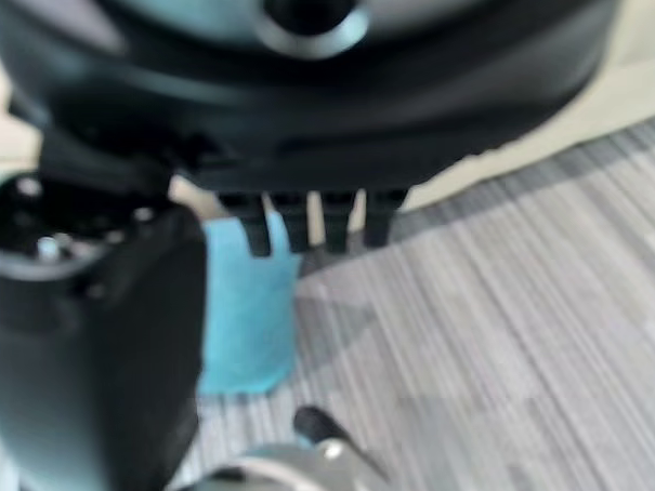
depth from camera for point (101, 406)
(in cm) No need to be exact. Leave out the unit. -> 8
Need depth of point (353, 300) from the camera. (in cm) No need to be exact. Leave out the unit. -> 65
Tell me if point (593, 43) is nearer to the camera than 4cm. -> no
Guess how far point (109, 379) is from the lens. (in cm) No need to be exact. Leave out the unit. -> 7
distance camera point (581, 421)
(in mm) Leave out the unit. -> 485
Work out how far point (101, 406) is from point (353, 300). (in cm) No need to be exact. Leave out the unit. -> 59
